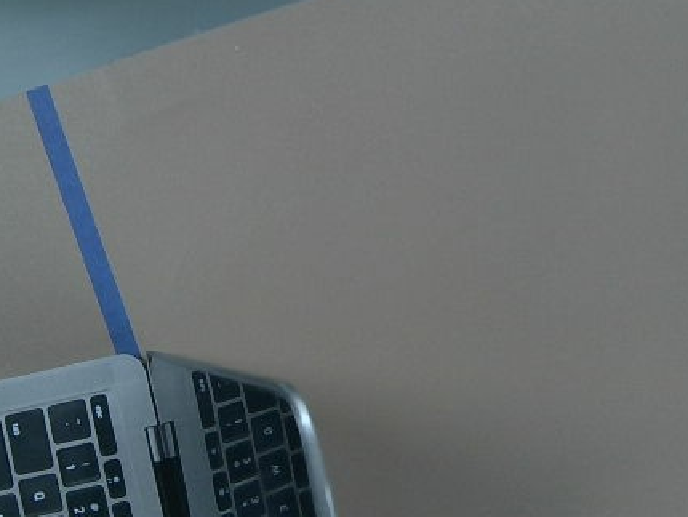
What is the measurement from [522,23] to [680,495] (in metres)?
0.234

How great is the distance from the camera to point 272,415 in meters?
0.344

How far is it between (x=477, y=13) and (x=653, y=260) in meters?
0.142

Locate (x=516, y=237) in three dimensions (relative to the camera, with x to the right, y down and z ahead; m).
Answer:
(0.081, -0.010, 0.350)

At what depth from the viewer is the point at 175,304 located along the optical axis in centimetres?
34.2

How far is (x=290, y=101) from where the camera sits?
1.137 ft

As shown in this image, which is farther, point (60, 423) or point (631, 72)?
point (631, 72)

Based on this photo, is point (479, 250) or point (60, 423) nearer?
point (60, 423)

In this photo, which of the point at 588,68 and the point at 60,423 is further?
the point at 588,68

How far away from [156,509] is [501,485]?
15.9 centimetres

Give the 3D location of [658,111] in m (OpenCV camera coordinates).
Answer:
(0.148, -0.069, 0.355)

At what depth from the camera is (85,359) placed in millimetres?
338

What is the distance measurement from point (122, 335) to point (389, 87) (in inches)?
6.67

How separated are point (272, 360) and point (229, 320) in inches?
1.08

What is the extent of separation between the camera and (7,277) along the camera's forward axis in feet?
1.105

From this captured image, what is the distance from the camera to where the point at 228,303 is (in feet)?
1.126

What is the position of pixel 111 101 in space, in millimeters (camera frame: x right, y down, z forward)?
(-108, -73, 342)

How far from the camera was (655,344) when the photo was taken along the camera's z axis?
353 mm

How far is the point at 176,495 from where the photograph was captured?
33.3 centimetres

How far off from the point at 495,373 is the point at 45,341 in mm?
209

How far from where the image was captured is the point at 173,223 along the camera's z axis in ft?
1.124
